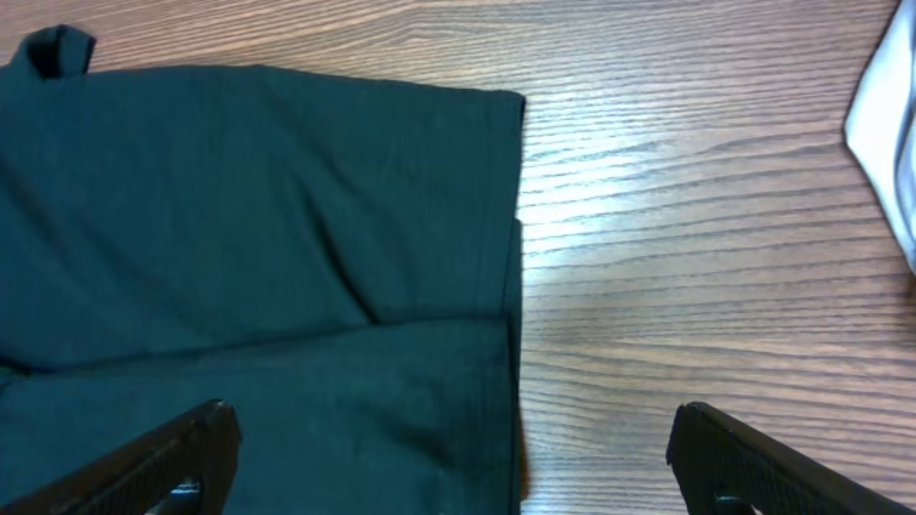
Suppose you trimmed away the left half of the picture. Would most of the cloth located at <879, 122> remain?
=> yes
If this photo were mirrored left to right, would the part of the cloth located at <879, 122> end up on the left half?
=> yes
